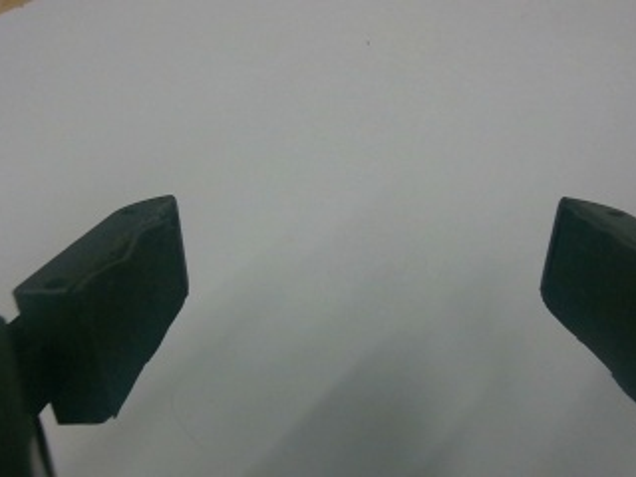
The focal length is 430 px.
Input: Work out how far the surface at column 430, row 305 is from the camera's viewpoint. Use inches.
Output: 5.8 in
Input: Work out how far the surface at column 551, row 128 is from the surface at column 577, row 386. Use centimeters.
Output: 11.7 cm
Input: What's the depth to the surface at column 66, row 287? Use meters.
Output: 0.064 m
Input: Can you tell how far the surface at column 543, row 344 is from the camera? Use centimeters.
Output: 13.4 cm
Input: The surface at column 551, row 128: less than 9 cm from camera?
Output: No
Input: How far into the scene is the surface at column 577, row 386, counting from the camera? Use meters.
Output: 0.126 m
